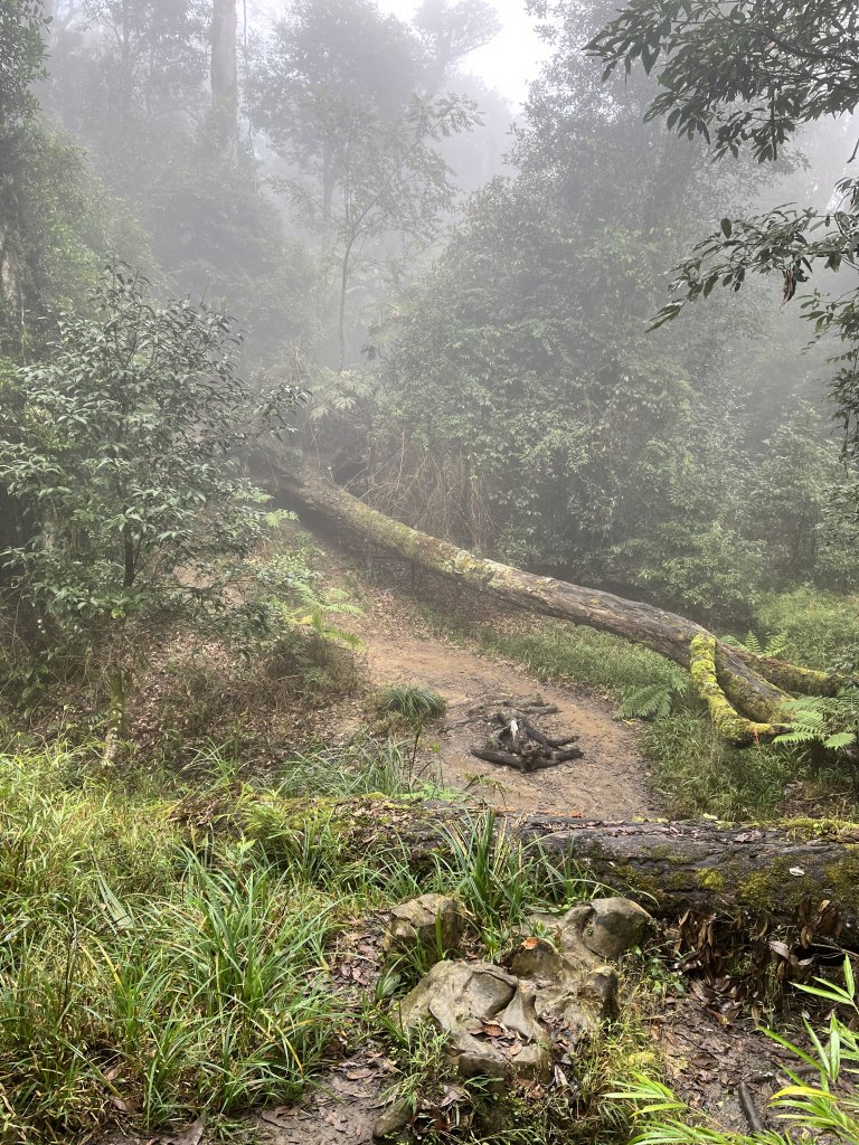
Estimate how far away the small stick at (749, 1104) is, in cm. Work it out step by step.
Edges: (738, 1083), (758, 1133)
True span ≈ 21.2 cm
Span in pixels = √((758 − 738)² + (1133 − 1083)²) = 54 px
Focal length ≈ 630 px
Distance from the camera = focal length × true span / span in pixels = 630 × 21.2 / 54 = 247.3 cm
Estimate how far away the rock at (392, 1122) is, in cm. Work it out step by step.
Edges: (410, 1101), (373, 1139)
True span ≈ 20.1 cm
Span in pixels = √((410 − 373)² + (1139 − 1101)²) = 53 px
Distance from the camera = focal length × true span / span in pixels = 630 × 20.1 / 53 = 238.9 cm
